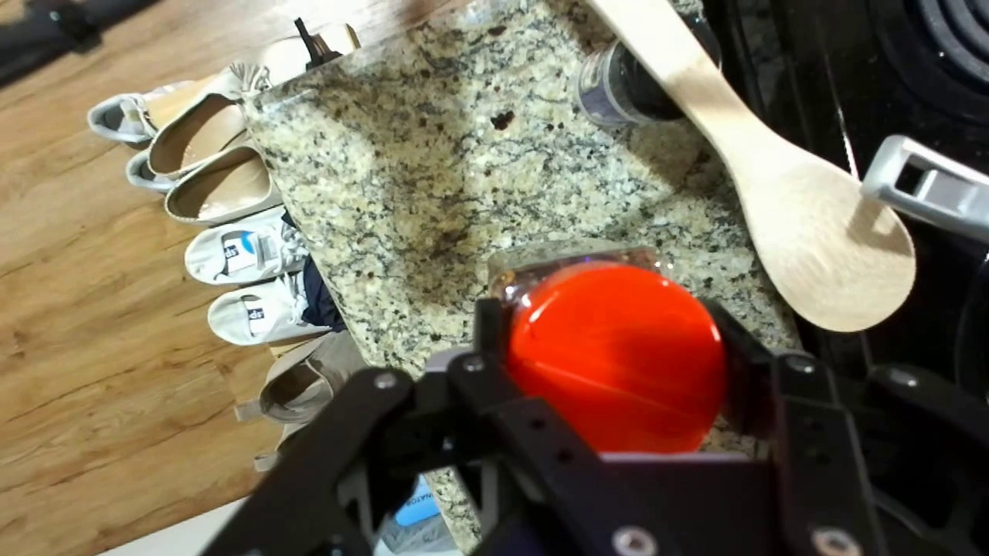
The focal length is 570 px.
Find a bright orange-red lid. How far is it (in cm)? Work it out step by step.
Pixel: (616, 354)
Edge pixels: (508, 355), (723, 358)
Apparent span = sqrt((723 - 508)^2 + (358 - 355)^2) = 215 px
Physical span ≈ 5.4 cm
Distance = focal length * physical span / apparent span = 570 * 5.4 / 215 = 14.3 cm
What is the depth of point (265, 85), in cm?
65.7
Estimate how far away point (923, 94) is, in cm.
29.8
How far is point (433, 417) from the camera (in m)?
0.116
